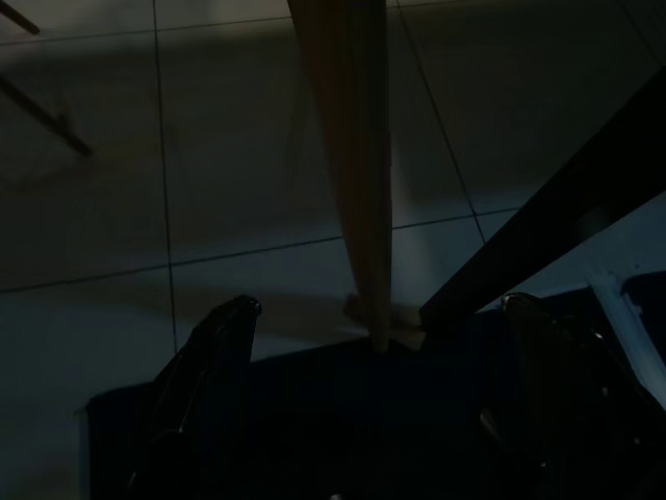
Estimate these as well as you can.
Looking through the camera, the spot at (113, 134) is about 84.1 cm away.
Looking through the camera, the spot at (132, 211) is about 78.6 cm away.
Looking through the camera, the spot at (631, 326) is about 74.3 cm away.
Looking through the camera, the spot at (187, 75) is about 89.4 cm away.
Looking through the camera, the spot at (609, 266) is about 78.5 cm away.
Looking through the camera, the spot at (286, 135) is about 85.4 cm away.
